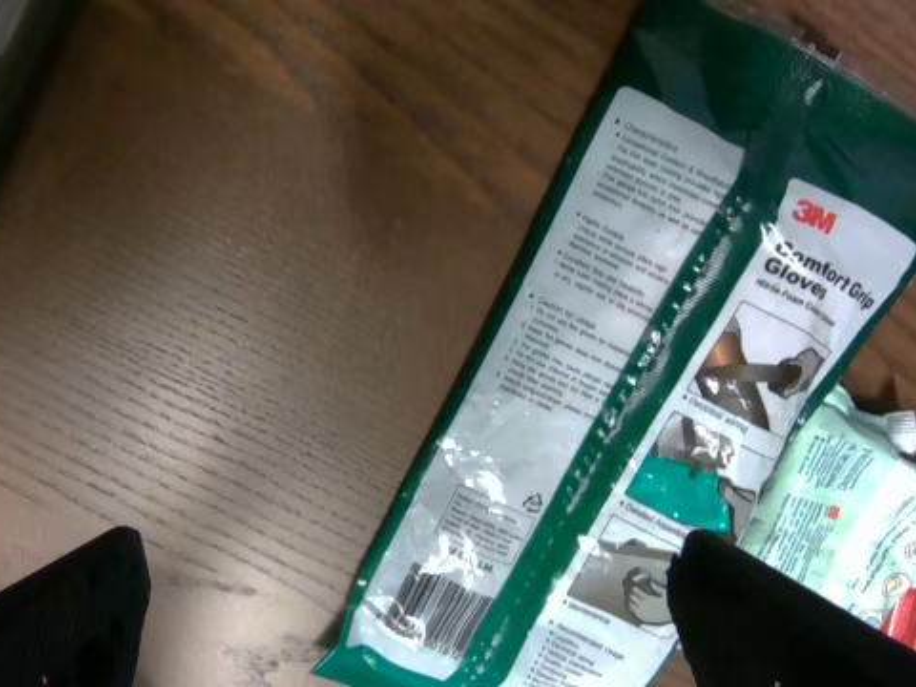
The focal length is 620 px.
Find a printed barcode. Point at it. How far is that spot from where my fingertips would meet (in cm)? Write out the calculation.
Where the fingertips would meet: at (399, 564), depth ≈ 9.5 cm
Printed barcode: at (436, 613), depth ≈ 25.1 cm
Ahead = object depth − fingertip depth = 25.1 − 9.5 = 15.6 cm
Right of the fingertips ≈ 1.3 cm
Down from the fingertips ≈ 7.5 cm
Distance = √(ahead² + right² + down²) = √(15.6² + 1.3² + 7.5²) = 17.4 cm
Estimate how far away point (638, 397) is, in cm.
23.6
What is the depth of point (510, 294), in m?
0.231
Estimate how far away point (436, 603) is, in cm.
25.0
